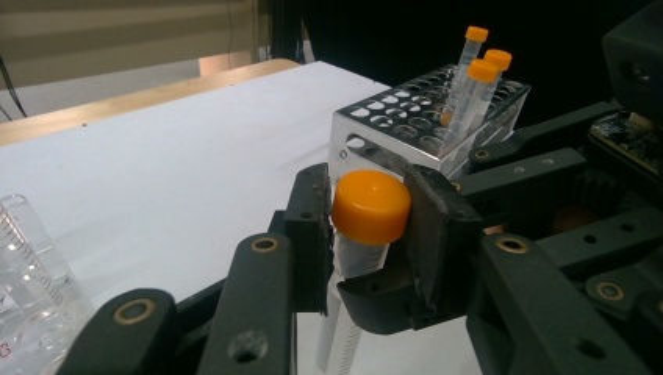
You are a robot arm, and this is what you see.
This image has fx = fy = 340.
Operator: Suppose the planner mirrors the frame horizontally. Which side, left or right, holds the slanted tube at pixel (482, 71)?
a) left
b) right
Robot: a) left
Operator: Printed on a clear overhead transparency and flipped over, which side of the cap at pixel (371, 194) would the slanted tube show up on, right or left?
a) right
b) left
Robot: b) left
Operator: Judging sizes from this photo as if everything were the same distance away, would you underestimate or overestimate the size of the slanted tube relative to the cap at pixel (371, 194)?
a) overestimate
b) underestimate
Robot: b) underestimate
